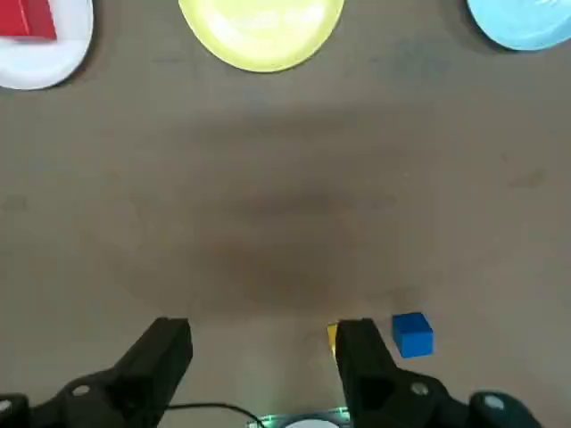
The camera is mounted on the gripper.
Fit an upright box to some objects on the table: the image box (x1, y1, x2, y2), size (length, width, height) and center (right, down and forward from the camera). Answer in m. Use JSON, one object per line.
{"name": "blue cube", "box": [393, 312, 434, 358], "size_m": [0.055, 0.051, 0.052], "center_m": [0.200, 0.192, 0.555]}

